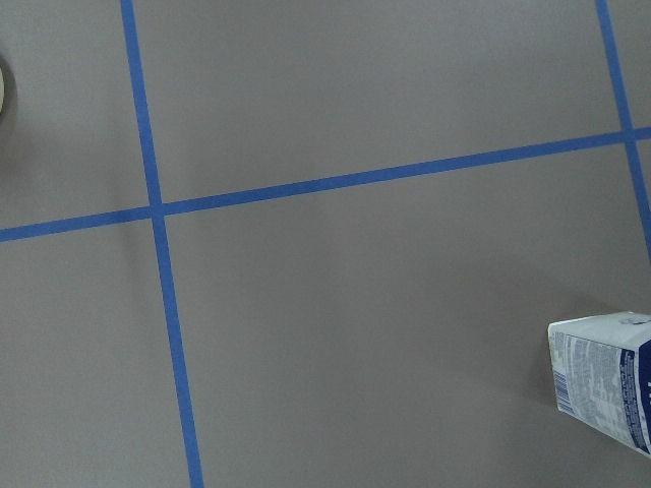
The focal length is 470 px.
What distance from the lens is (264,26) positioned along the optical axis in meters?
0.397

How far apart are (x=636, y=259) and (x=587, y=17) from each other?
0.212 metres

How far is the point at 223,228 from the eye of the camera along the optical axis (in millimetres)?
386

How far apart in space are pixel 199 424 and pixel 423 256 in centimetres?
22.5

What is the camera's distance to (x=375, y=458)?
380 mm

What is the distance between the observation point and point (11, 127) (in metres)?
0.386

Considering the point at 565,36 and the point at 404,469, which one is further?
the point at 565,36

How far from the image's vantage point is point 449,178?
15.55 inches

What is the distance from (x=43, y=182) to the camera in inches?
15.11

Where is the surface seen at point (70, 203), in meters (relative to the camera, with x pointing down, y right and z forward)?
(-0.035, -0.207, 0.383)

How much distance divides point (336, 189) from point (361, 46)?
124 millimetres

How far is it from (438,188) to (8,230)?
0.352 metres

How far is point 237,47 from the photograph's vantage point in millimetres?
395

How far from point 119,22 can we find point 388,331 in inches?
13.37

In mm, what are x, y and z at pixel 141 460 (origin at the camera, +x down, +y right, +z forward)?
(169, -146, 374)

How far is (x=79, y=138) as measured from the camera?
1.269ft

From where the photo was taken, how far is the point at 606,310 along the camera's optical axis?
393mm

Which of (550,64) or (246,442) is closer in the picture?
(246,442)

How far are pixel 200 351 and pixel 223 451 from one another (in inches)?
3.21

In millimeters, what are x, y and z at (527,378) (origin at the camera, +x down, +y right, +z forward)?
(108, 165, 388)
